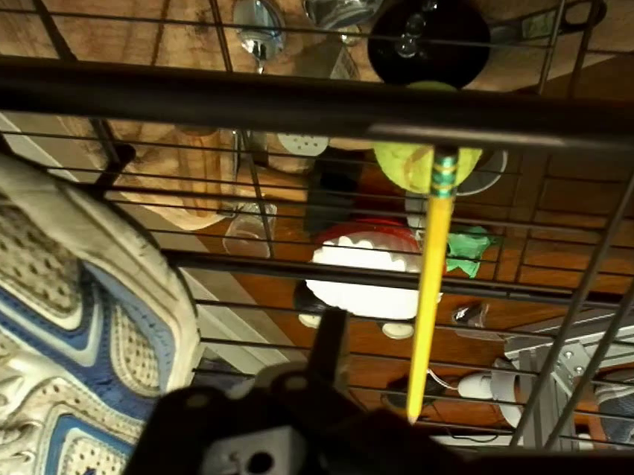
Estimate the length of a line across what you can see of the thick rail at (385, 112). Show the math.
Real size ≈ 1.3 cm
Edges: (383, 140), (388, 87)
Apparent size = √((388 − 383)² + (140 − 87)²) = 53 px
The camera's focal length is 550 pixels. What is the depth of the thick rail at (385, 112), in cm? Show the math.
Depth = focal length × real size / apparent size = 550 × 1.3 / 53 = 13.5 cm
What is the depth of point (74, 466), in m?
0.196
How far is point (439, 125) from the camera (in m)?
0.139
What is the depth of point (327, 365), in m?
0.126
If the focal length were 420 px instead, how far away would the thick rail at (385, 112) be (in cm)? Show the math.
Depth = focal length × real size / apparent size = 420 × 1.3 / 53 = 10.3 cm
